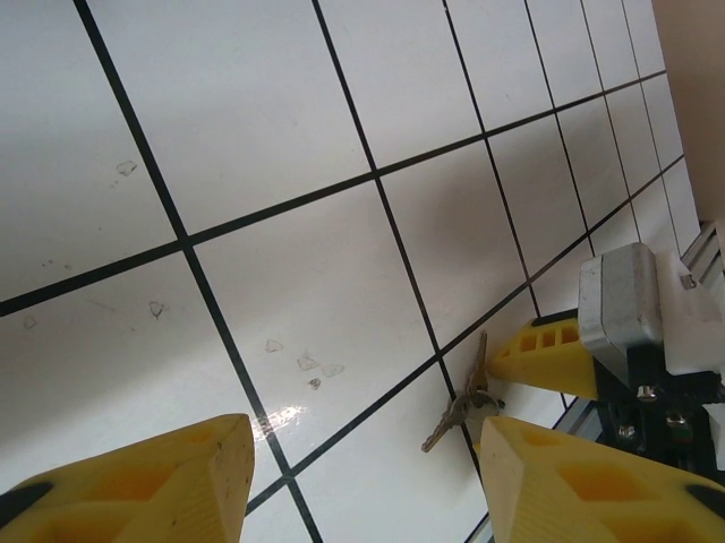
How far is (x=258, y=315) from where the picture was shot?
0.18 meters

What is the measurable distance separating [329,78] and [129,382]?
0.502 ft

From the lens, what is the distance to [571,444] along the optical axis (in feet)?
0.25

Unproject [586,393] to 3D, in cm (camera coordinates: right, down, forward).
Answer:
(12.4, 6.5, 24.4)

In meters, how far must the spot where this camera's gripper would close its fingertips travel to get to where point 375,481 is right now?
0.13

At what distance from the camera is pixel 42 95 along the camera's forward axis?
13.6 cm

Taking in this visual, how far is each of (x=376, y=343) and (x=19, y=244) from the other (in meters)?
0.14

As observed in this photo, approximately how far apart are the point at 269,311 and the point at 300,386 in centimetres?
3.4

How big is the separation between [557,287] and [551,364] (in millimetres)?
101

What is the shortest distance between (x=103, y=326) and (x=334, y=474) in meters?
0.11

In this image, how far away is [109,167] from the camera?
147 mm

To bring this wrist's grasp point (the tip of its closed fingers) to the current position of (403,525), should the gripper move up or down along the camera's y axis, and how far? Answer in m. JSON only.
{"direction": "down", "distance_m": 0.087}

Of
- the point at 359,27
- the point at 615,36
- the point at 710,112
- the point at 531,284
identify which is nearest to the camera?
the point at 359,27

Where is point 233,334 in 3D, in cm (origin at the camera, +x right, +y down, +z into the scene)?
(-4.8, 2.3, 16.9)

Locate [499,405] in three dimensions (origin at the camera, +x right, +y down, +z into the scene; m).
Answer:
(0.081, 0.077, 0.260)

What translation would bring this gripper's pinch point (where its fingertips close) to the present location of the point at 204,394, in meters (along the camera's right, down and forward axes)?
(-0.057, 0.009, 0.067)

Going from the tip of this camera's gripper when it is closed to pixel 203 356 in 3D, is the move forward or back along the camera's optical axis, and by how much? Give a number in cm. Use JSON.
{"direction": "forward", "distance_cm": 6.8}

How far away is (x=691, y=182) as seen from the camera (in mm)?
583

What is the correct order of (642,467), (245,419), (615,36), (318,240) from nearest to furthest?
(642,467) < (245,419) < (318,240) < (615,36)

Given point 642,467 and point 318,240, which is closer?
point 642,467

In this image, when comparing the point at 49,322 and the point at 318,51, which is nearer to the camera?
the point at 49,322

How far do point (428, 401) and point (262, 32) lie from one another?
0.19 m

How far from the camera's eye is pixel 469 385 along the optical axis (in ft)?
0.82

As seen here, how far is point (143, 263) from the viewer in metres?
0.15

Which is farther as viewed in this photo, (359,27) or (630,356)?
(359,27)

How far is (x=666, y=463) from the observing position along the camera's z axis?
0.17 m

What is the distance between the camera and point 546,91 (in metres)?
0.33
